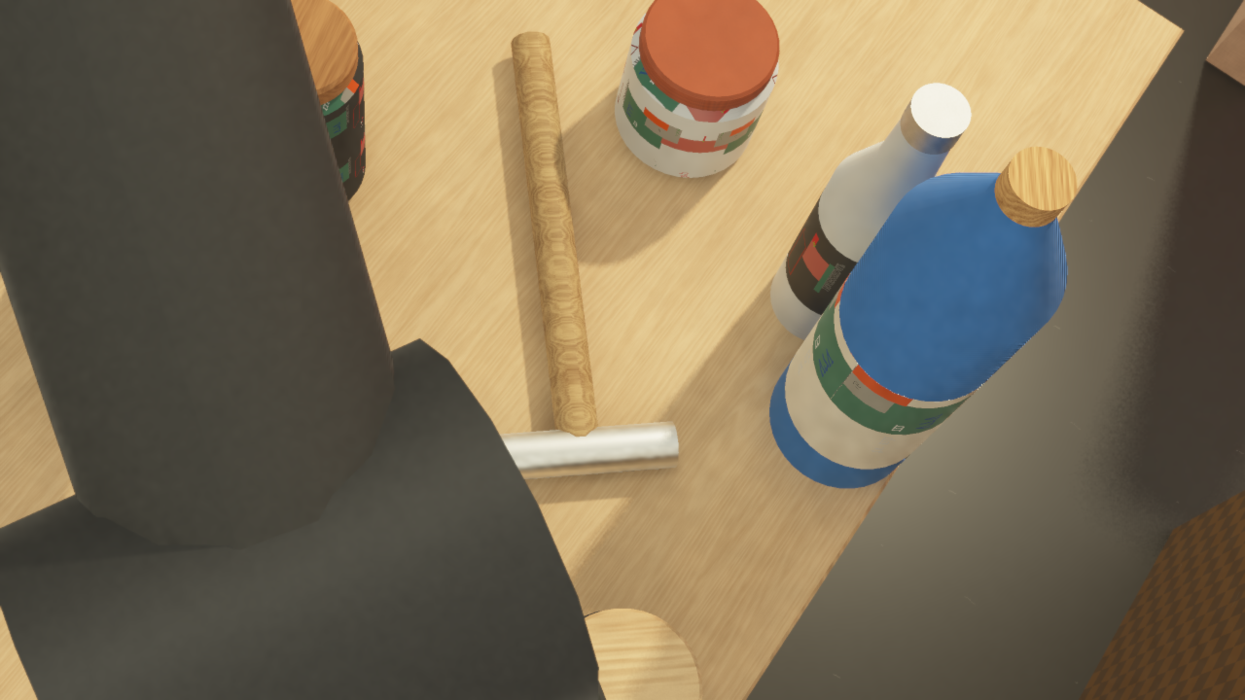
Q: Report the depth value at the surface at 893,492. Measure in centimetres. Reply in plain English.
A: It's 159.8 centimetres away.
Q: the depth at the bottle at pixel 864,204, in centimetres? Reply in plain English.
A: I'd say 81.1 centimetres.
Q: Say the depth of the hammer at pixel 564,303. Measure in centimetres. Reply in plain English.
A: Around 91.0 centimetres.
